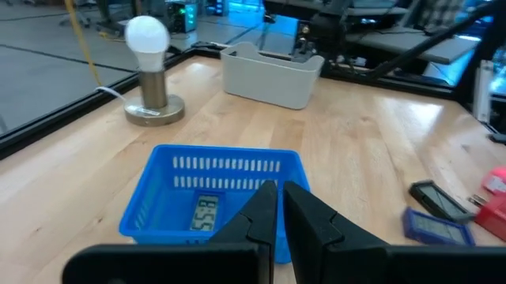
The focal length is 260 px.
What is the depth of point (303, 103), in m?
0.51
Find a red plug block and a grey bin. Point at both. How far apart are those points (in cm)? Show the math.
Red plug block: pixel (491, 216), depth ≈ 28.7 cm
Grey bin: pixel (266, 79), depth ≈ 49.4 cm
Gap across the image ≈ 32.2 cm
Depth gap = 49.4 - 28.7 = 20.7 cm
Distance = sqrt(gap across the image^2 + depth gap^2) = sqrt(32.2^2 + 20.7^2) = 38.3 cm
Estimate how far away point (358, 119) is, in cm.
50.8
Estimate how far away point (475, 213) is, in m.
0.30
